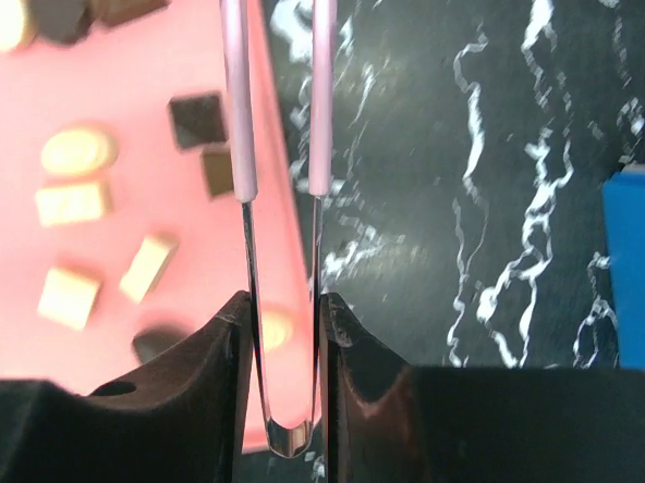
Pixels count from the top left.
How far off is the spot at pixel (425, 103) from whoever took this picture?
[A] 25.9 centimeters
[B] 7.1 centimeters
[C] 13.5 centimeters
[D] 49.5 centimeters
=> A
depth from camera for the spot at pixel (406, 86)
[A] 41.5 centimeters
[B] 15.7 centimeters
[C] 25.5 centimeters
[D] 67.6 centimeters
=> C
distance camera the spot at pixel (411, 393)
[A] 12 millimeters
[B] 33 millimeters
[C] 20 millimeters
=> B
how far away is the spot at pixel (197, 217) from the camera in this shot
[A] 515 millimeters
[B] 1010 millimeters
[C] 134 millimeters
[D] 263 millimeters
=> D
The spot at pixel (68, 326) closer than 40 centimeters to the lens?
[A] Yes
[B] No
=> A
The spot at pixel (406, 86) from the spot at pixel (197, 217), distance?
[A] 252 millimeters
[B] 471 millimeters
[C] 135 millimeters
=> C
